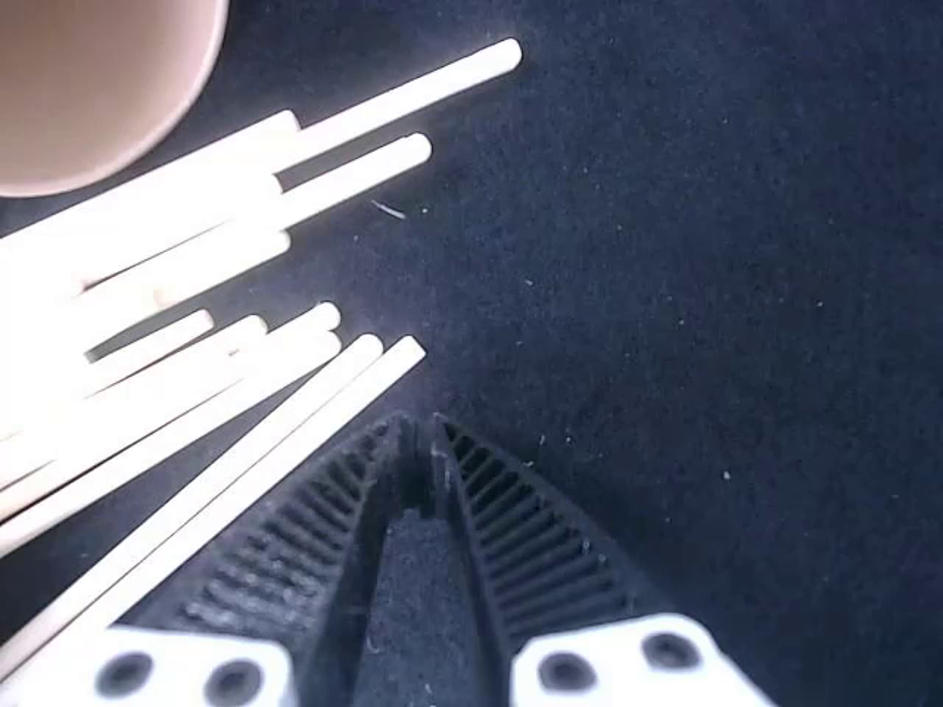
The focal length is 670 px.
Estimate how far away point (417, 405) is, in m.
0.137
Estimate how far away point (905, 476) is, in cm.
12.6
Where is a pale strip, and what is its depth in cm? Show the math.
Location: (495, 59)
Edges: (271, 159), (520, 49)
Size in the image = √((520 − 271)² + (159 − 49)²) = 272 px
True size ≈ 5.6 cm
Distance from the camera = focal length × true size / size in the image = 670 × 5.6 / 272 = 13.8 cm
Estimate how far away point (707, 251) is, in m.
0.132
